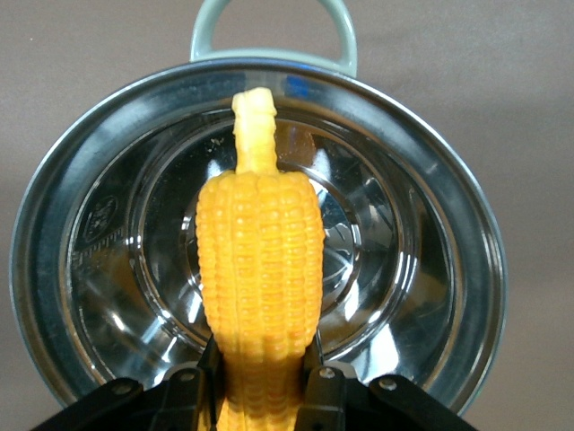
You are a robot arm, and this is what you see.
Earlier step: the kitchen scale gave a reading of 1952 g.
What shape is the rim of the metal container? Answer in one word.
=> Round
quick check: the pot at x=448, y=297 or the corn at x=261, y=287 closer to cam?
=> The corn.
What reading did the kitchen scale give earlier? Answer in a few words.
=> 1952 g
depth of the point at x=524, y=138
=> 26.4 cm.
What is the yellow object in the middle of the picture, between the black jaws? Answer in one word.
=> Corn
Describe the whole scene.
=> A black gripper at the bottom of the view holds a yellow ear of corn. Behind the corn is a shiny round metal pot with a pale green handle at the top. The pot sits on a plain greyish-brown surface.
